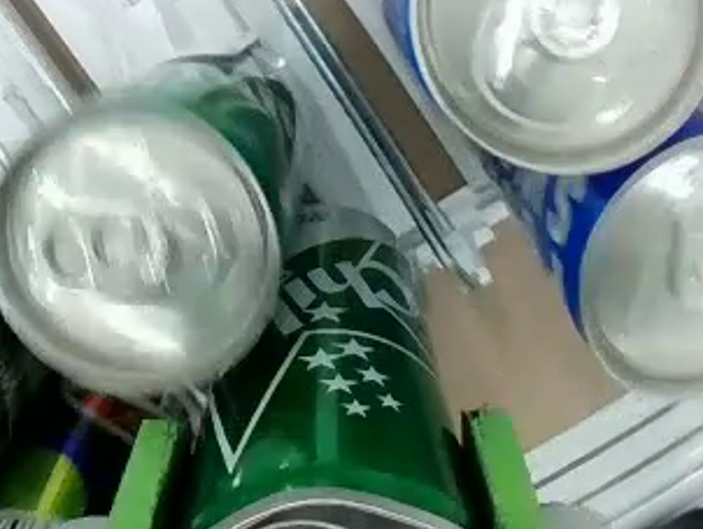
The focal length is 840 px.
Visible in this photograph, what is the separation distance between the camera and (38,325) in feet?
0.460

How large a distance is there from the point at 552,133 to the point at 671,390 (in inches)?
2.28

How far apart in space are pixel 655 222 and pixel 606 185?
1.1 centimetres

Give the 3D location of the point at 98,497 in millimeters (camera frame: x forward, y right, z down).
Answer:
(185, -57, 55)

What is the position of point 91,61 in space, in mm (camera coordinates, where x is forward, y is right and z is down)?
(255, -82, -65)

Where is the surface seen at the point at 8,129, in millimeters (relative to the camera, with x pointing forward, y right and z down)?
(254, -110, -43)

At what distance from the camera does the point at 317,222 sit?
20.0 centimetres

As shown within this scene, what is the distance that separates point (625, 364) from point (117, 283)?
0.093 m

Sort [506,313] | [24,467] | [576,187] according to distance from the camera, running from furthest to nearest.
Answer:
[506,313], [24,467], [576,187]

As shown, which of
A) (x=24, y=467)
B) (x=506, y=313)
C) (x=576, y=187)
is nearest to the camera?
(x=576, y=187)

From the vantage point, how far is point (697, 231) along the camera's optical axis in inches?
5.56

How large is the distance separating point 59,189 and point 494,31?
0.245ft

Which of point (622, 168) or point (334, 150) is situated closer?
point (622, 168)

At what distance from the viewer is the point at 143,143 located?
131mm

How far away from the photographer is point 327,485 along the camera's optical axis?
0.110 meters

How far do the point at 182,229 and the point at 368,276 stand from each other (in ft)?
0.165

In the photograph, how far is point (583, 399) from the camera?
319 millimetres

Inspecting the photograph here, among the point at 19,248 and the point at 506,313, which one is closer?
the point at 19,248

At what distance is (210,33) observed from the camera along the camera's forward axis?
25.2 cm

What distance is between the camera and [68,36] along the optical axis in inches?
9.88

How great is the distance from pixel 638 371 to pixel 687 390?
13 millimetres

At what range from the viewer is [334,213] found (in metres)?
0.206

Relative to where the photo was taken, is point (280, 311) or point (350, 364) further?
point (280, 311)
